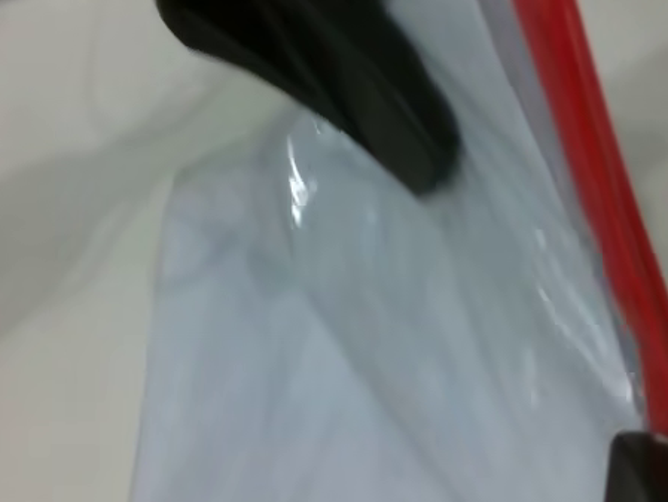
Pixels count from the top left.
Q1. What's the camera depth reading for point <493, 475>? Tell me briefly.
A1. The camera is 242 mm from point <493, 475>.

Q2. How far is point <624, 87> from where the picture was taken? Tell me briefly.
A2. 292 mm.

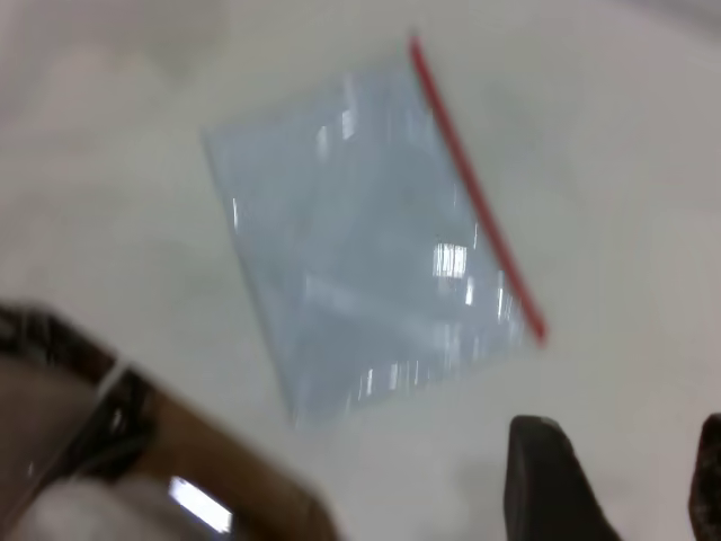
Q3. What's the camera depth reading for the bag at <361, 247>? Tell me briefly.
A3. The camera is 630 mm from the bag at <361, 247>.

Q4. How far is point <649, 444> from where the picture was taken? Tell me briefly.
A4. 557 mm.

